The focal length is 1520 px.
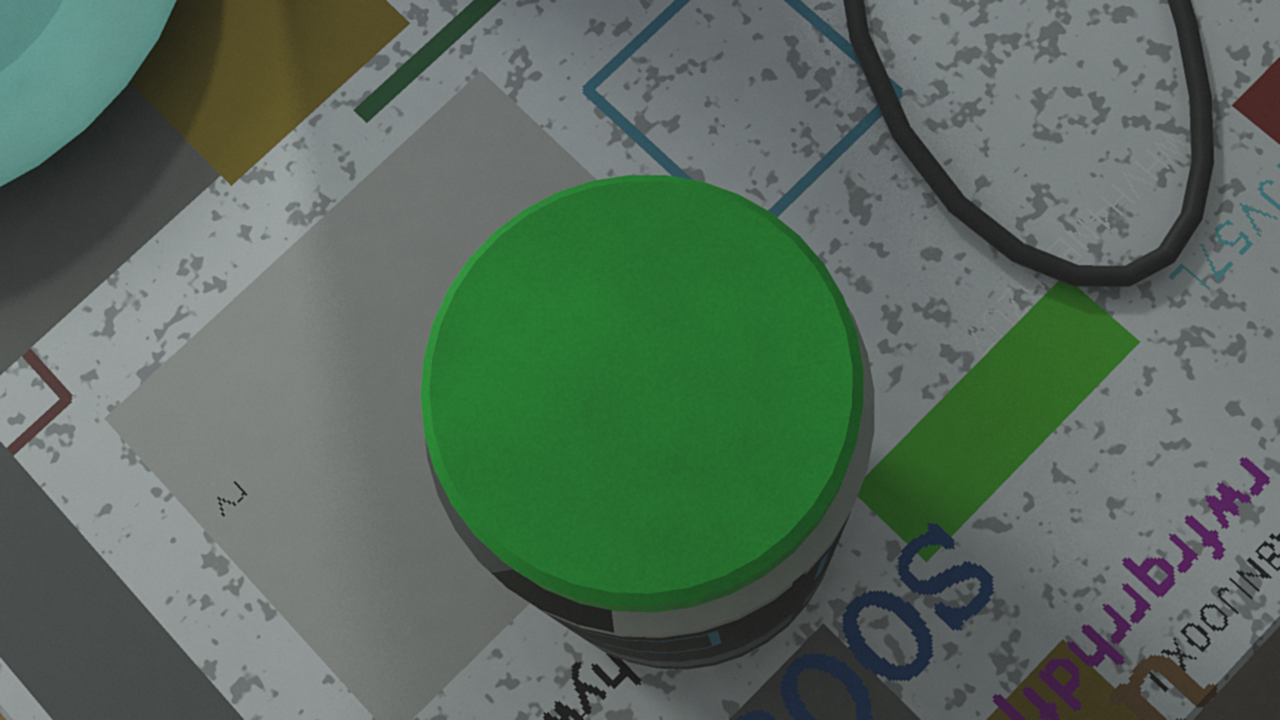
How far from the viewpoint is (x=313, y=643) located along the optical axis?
400mm

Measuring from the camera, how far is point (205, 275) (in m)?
0.428

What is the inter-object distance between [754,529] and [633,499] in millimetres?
21

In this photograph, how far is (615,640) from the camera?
0.294 metres

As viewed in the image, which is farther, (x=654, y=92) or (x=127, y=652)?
(x=654, y=92)

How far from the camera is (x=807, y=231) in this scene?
1.374 feet

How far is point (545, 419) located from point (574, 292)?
23mm

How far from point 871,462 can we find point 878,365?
0.027 m

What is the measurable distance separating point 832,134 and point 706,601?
20.0 centimetres

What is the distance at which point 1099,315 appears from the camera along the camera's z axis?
40.7cm

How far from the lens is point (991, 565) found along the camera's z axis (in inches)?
15.46

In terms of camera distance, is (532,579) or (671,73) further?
(671,73)

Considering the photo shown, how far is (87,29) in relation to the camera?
1.437ft

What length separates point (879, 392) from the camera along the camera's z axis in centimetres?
40.6

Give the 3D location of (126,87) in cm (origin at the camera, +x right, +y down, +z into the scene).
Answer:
(-15.0, -8.0, 44.4)

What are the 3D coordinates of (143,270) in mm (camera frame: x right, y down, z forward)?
(-140, -25, 430)

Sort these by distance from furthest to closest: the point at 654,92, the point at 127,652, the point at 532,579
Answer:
the point at 654,92
the point at 127,652
the point at 532,579

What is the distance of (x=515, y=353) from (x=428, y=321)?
0.162 meters

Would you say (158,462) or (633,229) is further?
(158,462)

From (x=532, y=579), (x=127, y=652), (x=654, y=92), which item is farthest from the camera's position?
(x=654, y=92)

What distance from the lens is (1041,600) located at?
0.390m

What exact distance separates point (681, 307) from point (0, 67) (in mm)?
277

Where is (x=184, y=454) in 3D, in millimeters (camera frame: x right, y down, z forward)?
(-125, 26, 415)
